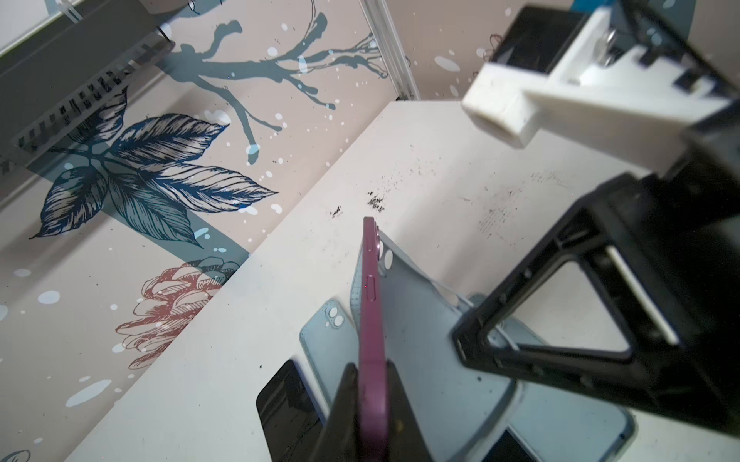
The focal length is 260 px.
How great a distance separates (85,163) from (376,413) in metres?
0.59

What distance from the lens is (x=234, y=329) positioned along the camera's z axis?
0.47m

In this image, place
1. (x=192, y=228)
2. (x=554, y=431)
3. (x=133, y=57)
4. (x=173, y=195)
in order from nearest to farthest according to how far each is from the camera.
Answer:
1. (x=554, y=431)
2. (x=133, y=57)
3. (x=173, y=195)
4. (x=192, y=228)

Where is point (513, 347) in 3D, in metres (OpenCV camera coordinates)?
(0.061, 0.048, 0.110)

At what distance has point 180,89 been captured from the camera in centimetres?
45.9

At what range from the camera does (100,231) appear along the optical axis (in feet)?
1.47

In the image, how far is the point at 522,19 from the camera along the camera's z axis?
0.366 ft

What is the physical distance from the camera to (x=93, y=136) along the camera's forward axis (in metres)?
0.41

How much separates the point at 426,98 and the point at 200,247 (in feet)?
2.13

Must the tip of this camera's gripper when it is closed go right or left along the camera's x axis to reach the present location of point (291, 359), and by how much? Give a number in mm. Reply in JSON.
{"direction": "left", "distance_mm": 107}

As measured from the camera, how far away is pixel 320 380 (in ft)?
1.09

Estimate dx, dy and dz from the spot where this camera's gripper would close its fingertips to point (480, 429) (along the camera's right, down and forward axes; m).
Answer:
(0.047, 0.028, 0.013)

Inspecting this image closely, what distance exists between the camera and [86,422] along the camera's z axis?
1.660 feet

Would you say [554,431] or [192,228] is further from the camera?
[192,228]

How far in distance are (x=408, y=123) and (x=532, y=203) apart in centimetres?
34.3

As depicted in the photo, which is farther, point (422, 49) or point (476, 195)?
point (422, 49)

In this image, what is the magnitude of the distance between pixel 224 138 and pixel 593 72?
22.47 inches

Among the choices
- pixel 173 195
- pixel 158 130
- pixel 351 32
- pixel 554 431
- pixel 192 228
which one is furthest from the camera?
pixel 351 32

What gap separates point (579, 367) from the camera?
88 millimetres

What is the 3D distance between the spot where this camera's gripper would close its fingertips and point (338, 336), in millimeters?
281

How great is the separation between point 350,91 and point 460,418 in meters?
0.67

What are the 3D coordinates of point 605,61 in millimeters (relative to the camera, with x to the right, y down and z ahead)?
(93, -60, 102)

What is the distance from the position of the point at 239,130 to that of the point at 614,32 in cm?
57.1

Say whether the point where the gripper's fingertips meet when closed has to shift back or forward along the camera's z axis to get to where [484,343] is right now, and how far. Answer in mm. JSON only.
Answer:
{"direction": "forward", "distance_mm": 19}

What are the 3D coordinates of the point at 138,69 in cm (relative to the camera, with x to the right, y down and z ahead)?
(-27.4, -17.4, 31.0)

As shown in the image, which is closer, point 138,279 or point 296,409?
point 296,409

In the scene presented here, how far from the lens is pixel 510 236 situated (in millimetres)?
325
